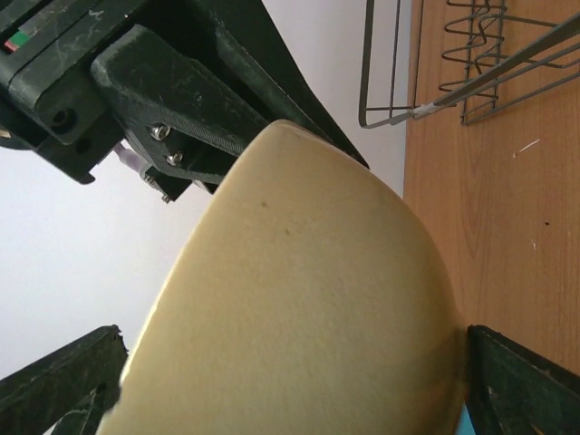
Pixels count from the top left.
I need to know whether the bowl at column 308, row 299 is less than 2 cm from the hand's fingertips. No
